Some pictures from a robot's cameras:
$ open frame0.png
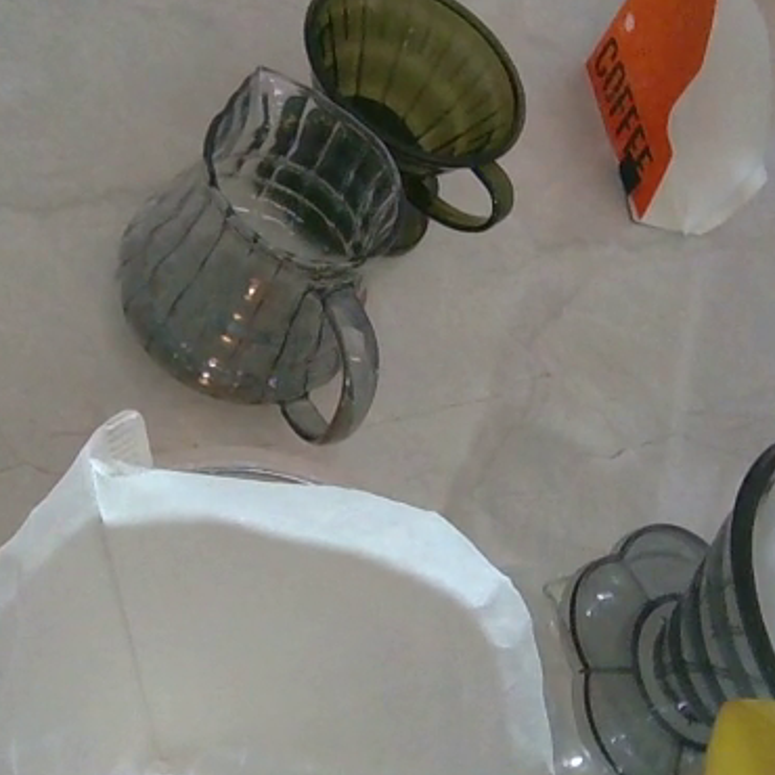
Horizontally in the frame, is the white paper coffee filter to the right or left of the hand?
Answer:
left
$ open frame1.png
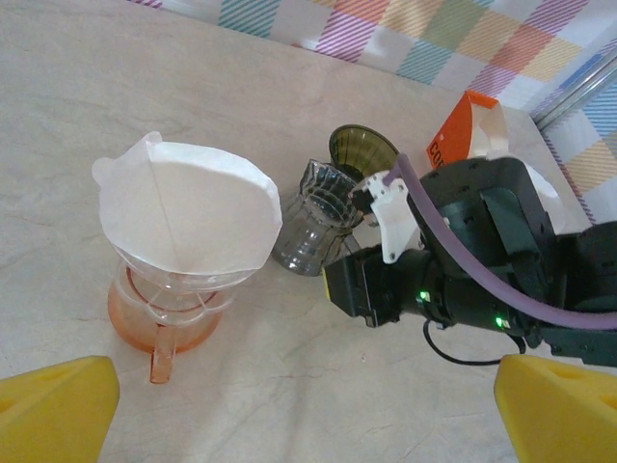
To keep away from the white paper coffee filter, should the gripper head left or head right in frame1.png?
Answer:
right
